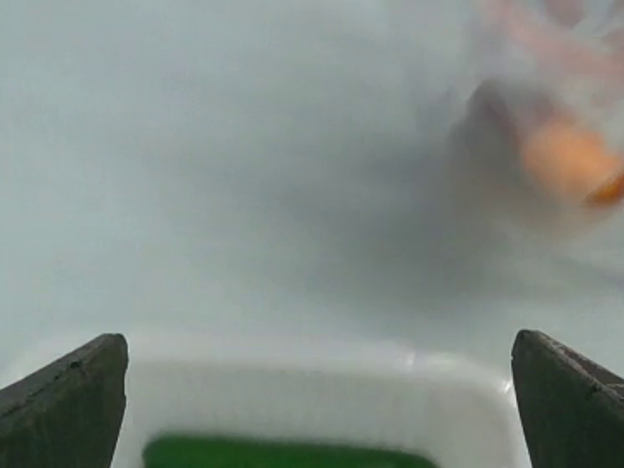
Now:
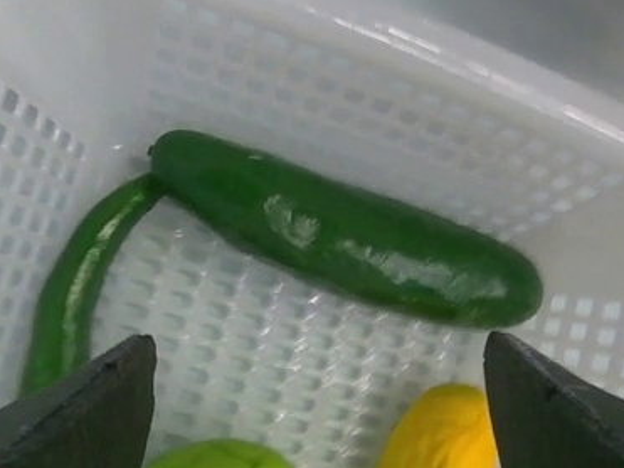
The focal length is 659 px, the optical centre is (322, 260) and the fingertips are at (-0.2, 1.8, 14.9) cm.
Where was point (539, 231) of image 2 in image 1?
[424, 435]
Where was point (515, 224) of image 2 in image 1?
[407, 435]
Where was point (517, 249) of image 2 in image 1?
[418, 453]
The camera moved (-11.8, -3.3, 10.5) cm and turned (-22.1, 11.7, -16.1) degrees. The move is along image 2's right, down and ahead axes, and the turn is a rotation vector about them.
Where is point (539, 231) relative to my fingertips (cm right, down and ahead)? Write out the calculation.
Same point in image 1: (424, 435)
Lens distortion: small
Corrected for the turn = (424, 435) rotated by (22.1, -11.7, 16.1) degrees = (272, 180)
Shift in x = 272 - 539 = -267 px
Pixels from centre = 272 - 322 = -50 px
Depth = (focal length * move right - pixels from centre * move ahead) / shift = (659 * (-11.8) - (-50) * 10.5) / (-267) = (-7776.2 - (-525)) / (-267) = -7251.2 / (-267) = 27.2 cm
Right of the camera = (x - centre x) * depth / focal length = (539 - 322) * 27.2 / 659 = 9.0 cm
Down from the camera = (y - centre y) * depth / focal length = (231 - 260) * 27.2 / 659 = -1.2 cm
From the fingertips = (right, down, depth) - fingertips = (9.0, -1.2, 27.2) - (-0.2, 1.8, 14.9) = (9.2, -3.0, 12.3) cm
Between the fingers? no
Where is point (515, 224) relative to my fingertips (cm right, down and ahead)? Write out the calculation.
Same point in image 1: (407, 435)
Lens distortion: small
Corrected for the turn = (407, 435) rotated by (22.1, -11.7, 16.1) degrees = (256, 176)
Shift in x = 256 - 515 = -259 px
Pixels from centre = 256 - 322 = -66 px
Depth = (focal length * move right - pixels from centre * move ahead) / shift = (659 * (-11.8) - (-66) * 10.5) / (-259) = (-7776.2 - (-693)) / (-259) = -7083.2 / (-259) = 27.3 cm
Right of the camera = (x - centre x) * depth / focal length = (515 - 322) * 27.3 / 659 = 8.0 cm
Down from the camera = (y - centre y) * depth / focal length = (224 - 260) * 27.3 / 659 = -1.5 cm
From the fingertips = (right, down, depth) - fingertips = (8.0, -1.5, 27.3) - (-0.2, 1.8, 14.9) = (8.2, -3.3, 12.4) cm
Between the fingers? no
